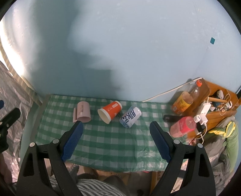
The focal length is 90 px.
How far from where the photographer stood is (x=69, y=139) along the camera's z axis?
76mm

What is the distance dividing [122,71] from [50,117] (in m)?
0.509

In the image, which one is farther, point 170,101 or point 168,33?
point 170,101

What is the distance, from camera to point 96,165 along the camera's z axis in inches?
13.43

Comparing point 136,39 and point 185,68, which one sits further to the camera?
point 185,68

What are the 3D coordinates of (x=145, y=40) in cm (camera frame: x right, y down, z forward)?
(9.7, -19.8, 26.9)

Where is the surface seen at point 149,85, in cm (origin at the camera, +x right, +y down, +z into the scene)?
(16.1, -6.1, 44.8)

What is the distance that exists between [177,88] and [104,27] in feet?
1.496

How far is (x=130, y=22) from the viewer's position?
0.221 metres

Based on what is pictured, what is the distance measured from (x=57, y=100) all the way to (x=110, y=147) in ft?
1.483

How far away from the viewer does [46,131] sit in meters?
0.409

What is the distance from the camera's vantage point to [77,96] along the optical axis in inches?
22.19

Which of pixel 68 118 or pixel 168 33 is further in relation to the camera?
pixel 68 118

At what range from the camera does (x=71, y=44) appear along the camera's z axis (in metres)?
0.290

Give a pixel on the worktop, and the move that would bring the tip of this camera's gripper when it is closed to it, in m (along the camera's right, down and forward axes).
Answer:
(105,143), offset (-0.057, 0.183, 0.282)

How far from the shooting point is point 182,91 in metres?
0.445

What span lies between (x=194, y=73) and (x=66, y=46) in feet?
1.980

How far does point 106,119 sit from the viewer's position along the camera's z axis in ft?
1.487
